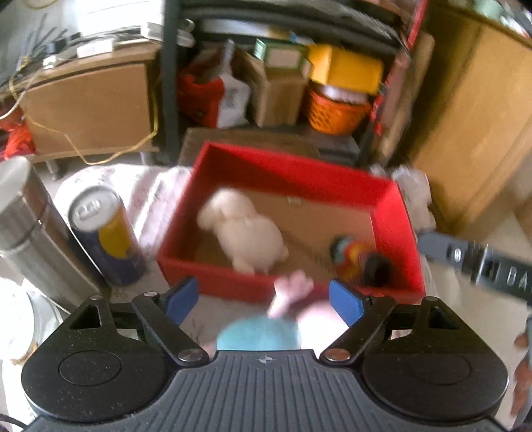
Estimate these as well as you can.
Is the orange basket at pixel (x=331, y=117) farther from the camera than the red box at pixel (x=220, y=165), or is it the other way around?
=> the orange basket
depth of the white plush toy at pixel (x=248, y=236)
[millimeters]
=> approximately 251 mm
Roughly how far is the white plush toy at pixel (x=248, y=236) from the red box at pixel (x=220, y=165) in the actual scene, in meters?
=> approximately 0.137 m
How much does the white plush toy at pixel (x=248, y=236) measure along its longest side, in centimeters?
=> approximately 10.1 cm
